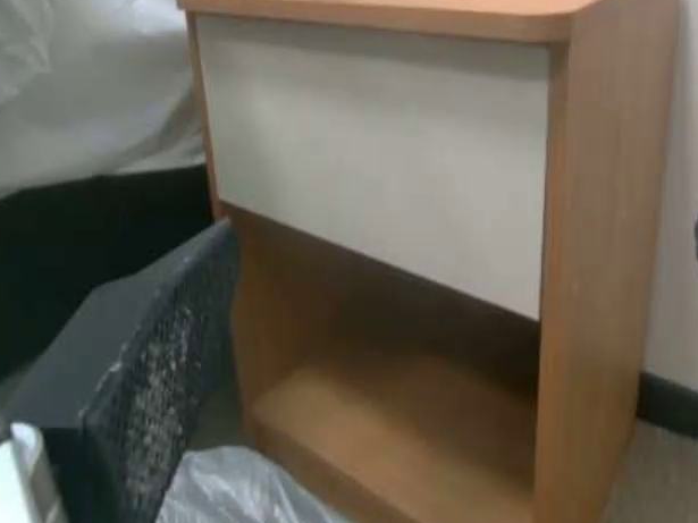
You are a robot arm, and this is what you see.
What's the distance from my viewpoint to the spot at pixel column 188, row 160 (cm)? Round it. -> About 66cm.
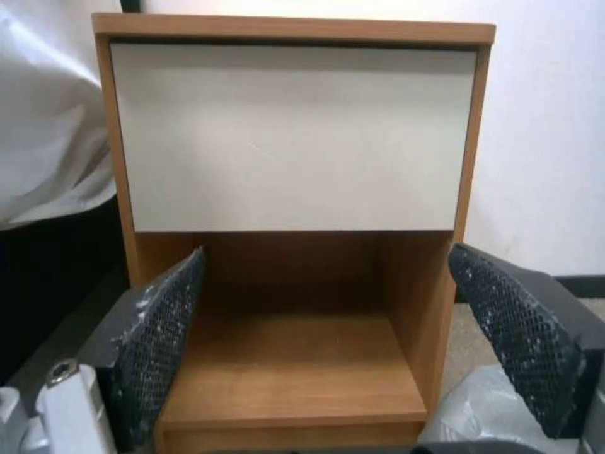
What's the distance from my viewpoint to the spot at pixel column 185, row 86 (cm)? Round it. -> About 31cm.
